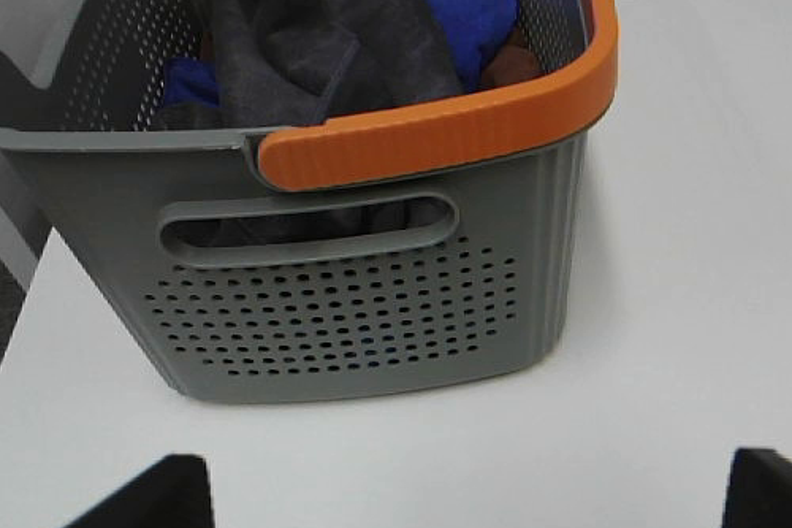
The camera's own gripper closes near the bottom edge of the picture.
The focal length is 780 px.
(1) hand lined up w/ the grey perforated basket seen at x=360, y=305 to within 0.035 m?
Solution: no
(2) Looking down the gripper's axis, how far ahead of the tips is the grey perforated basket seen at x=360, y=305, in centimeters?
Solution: Around 24.1 cm to go.
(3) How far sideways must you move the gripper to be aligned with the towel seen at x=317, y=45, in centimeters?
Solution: Around 8.7 cm left.
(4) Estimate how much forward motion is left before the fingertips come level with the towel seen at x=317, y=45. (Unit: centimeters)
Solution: 41.6 cm or so.
